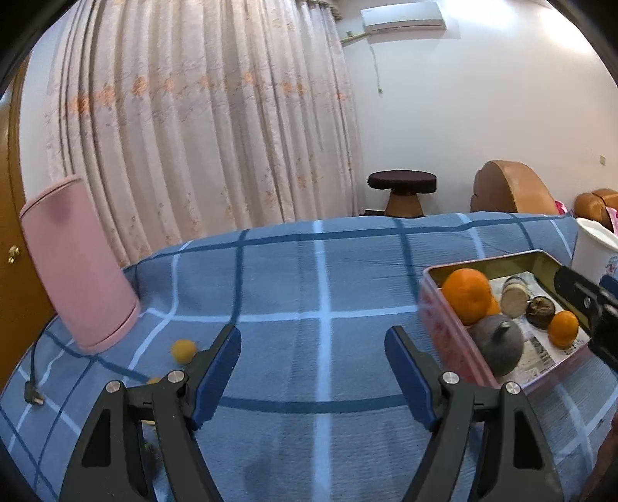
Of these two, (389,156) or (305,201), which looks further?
(389,156)

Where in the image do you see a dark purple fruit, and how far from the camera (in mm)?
(498, 348), 121 mm

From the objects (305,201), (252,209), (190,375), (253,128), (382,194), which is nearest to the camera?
(190,375)

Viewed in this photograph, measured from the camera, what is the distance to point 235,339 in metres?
0.11

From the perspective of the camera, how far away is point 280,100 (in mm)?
1237

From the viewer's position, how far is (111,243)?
0.65 m

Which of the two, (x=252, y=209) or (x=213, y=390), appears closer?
(x=213, y=390)

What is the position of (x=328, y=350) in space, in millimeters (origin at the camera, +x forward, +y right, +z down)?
(202, 16, 75)

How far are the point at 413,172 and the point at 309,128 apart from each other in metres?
1.05

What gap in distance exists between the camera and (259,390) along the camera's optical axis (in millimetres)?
171

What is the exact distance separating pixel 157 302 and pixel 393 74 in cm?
259.0

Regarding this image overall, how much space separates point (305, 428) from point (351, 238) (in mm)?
214

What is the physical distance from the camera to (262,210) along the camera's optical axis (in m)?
1.32

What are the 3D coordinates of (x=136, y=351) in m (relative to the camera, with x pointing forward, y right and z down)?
(0.208, -0.203, 0.099)

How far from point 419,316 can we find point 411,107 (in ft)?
7.88

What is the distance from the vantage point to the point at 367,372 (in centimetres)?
17.5

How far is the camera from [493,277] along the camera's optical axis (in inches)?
8.75

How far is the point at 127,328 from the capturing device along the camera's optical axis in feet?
0.82

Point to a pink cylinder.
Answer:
(77, 267)

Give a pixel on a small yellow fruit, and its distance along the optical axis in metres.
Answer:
(184, 350), 0.196 metres
